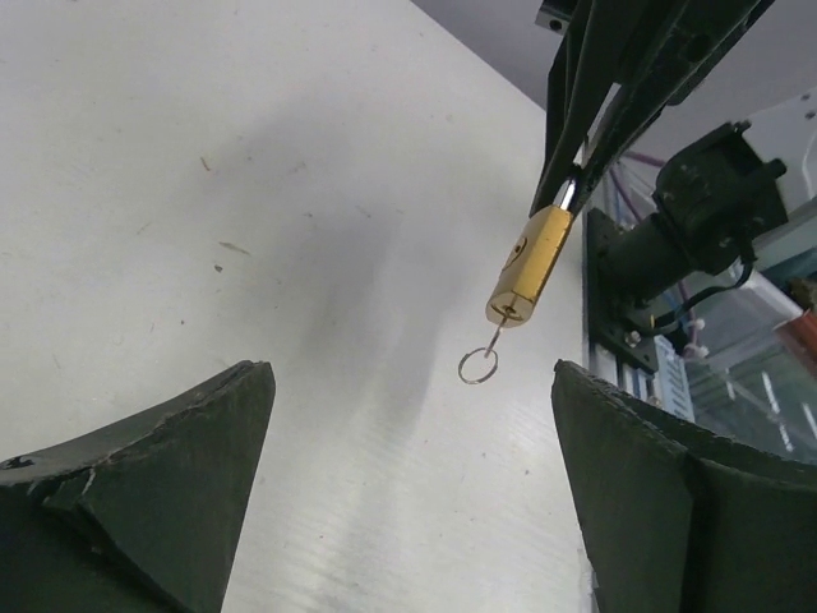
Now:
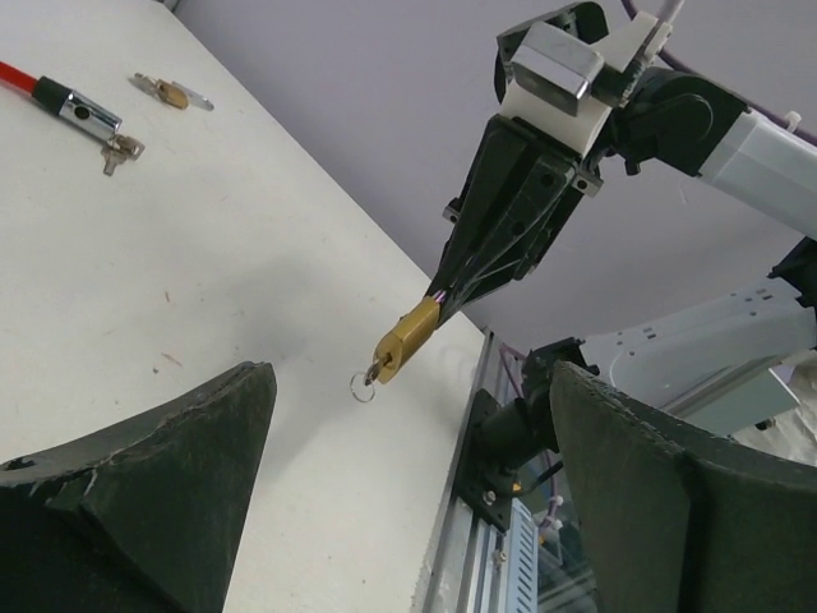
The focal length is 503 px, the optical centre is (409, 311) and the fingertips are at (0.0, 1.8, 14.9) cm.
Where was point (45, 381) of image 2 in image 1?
[80, 315]
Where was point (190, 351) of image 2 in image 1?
[256, 233]
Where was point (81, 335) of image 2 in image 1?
[107, 240]
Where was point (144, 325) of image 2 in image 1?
[186, 208]
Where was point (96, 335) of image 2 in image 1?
[127, 235]
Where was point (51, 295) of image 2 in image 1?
[49, 191]
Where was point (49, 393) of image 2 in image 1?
[90, 332]
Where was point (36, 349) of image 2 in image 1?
[53, 272]
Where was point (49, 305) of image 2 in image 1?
[51, 206]
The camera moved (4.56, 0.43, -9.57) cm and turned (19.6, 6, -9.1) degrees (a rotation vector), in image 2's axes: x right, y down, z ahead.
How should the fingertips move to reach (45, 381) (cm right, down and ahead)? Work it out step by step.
Match in image 1: (80, 315)
Lens distortion: small
Corrected for the turn = (80, 315) rotated by (-19.6, -6, 9.1) degrees = (-30, 436)
Parallax in x = -30 - 45 = -75 px
Pixels from centre = -30 - 409 = -439 px
Depth = (focal length · move right - pixels from centre · move ahead) / parallax = (503 · 4.56 - (-439) · (-9.57)) / (-75) = (2293.68 - 4201.23) / (-75) = -1907.55 / (-75) = 25.4 cm
Right of the camera ≈ -18.7 cm
Down from the camera ≈ 3.6 cm
Offset = (right, down, depth) - fingertips = (-18.7, 3.6, 25.4) - (0.0, 1.8, 14.9) = (-18.7, 1.8, 10.5) cm
Between the fingers? no
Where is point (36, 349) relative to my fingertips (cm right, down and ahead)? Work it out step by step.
Match in image 1: (53, 272)
Lens distortion: small
Corrected for the turn = (53, 272) rotated by (-19.6, -6, 9.1) degrees = (-41, 383)
Parallax in x = -41 - 36 = -77 px
Pixels from centre = -41 - 409 = -450 px
Depth = (focal length · move right - pixels from centre · move ahead) / parallax = (503 · 4.56 - (-450) · (-9.57)) / (-77) = (2293.68 - 4306.5) / (-77) = -2012.82 / (-77) = 26.1 cm
Right of the camera ≈ -19.6 cm
Down from the camera ≈ 2.0 cm
Offset = (right, down, depth) - fingertips = (-19.6, 2.0, 26.1) - (0.0, 1.8, 14.9) = (-19.6, 0.2, 11.2) cm
Between the fingers? no
